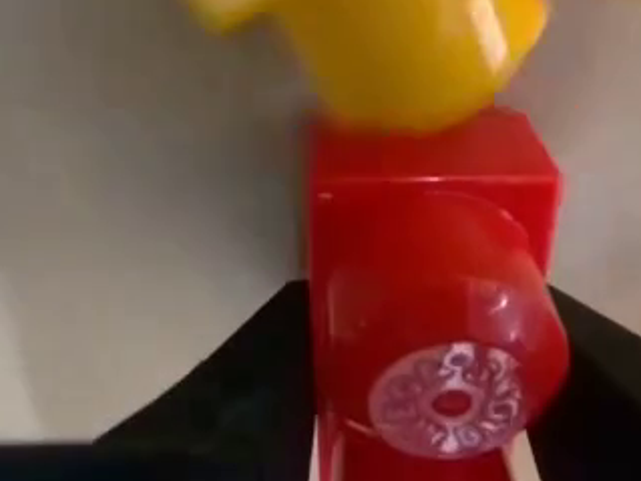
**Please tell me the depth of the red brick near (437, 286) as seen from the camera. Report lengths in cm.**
6.8

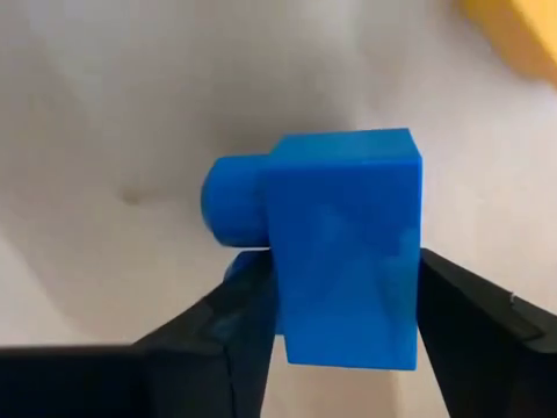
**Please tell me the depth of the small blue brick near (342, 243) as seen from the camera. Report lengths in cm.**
9.0

